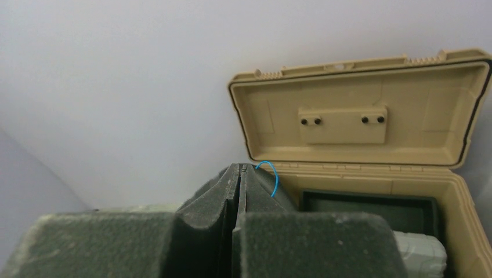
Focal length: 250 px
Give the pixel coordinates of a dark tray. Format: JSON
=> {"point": [371, 205]}
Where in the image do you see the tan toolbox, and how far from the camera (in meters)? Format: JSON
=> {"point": [467, 200], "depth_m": 0.45}
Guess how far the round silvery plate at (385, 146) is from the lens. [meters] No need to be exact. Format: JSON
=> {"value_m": null}
